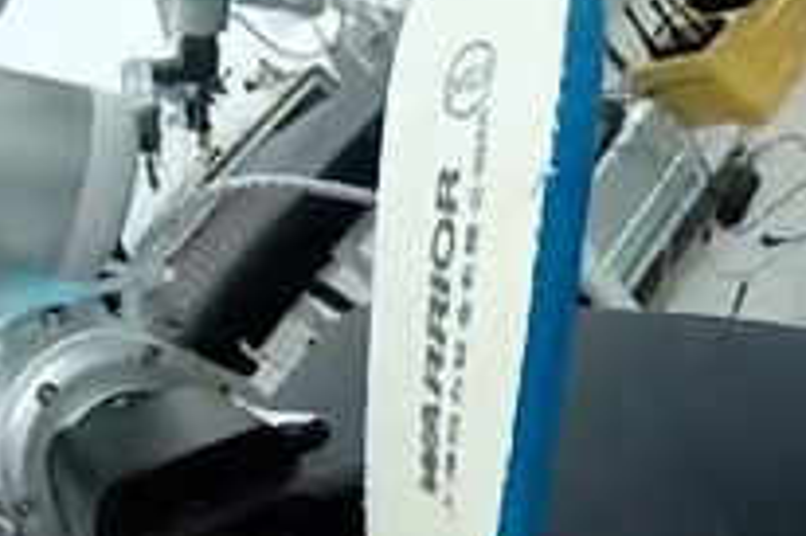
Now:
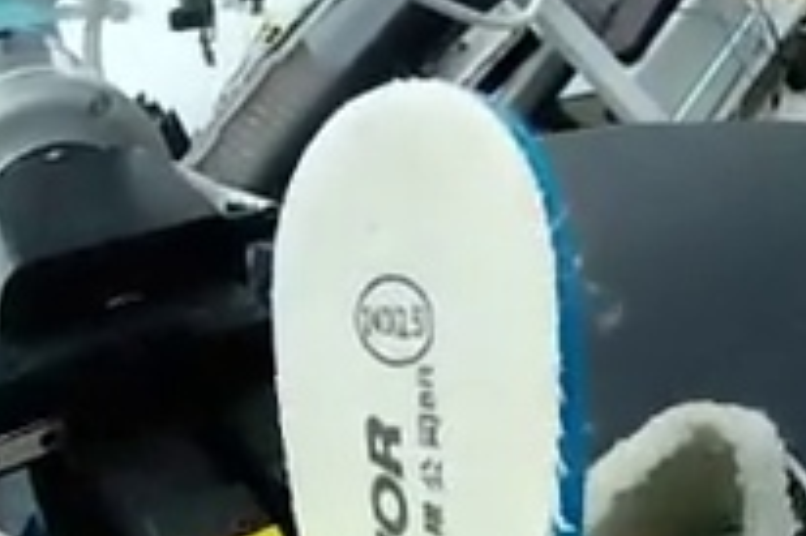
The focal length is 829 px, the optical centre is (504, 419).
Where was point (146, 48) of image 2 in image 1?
hidden
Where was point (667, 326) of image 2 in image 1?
[606, 521]
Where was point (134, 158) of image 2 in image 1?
moved
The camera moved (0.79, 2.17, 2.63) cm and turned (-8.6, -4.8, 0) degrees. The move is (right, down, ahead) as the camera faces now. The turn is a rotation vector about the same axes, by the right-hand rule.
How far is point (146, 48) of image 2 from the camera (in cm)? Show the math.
Same point in image 1: hidden, so can't triangulate
Estimated depth ≈ 341.5 cm
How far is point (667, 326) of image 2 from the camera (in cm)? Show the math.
Same point in image 1: (606, 521)
Lens distortion: small
Corrected for the turn = (606, 521) rotated by (8.6, 4.8, 0) degrees = (677, 397)
Parallax in y = 397 - 326 = 71 px
Pixels from centre = 397 - 419 = -22 px
Depth = (focal length · move down - pixels from centre · move ahead) / parallax = (829 · 2.17 - (-22) · 2.63) / 71 = (1798.93 - (-57.86)) / 71 = 1856.79 / 71 = 26.2 cm
